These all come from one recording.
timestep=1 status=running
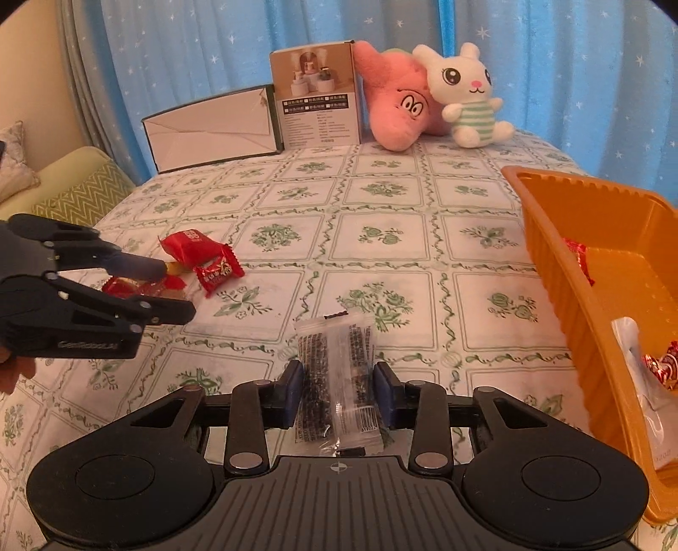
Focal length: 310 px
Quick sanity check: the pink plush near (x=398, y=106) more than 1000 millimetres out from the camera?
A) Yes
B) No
B)
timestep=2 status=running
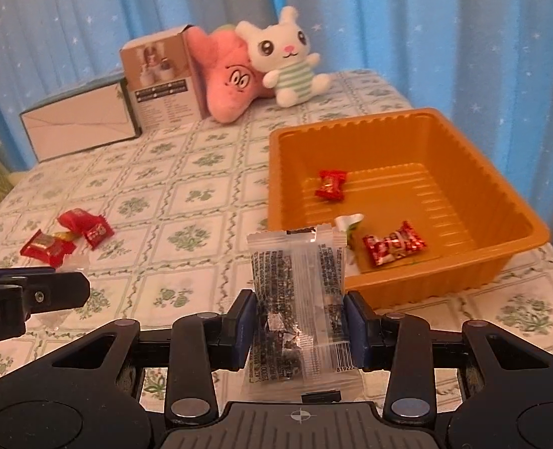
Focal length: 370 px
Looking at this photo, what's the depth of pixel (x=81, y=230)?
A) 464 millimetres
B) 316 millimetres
A)
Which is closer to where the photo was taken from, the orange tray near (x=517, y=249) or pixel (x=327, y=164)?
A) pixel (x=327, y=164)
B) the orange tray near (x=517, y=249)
B)
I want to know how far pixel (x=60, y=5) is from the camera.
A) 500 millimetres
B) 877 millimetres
B)
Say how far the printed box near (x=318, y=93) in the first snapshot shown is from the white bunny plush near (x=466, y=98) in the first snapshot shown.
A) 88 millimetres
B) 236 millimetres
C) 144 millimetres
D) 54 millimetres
B)
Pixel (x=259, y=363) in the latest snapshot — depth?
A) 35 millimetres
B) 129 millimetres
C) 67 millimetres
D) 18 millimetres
B)
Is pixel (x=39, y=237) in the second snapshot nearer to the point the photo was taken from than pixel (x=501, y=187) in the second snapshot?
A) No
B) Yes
A)
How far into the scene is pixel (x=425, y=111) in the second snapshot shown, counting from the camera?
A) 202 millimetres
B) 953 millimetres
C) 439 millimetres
C)
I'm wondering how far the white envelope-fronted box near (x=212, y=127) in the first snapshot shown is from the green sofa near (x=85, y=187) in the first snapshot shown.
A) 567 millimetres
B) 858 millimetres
B)
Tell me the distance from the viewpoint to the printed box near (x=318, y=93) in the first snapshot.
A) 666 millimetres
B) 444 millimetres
B)
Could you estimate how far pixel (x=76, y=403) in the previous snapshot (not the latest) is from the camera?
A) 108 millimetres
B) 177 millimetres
B)
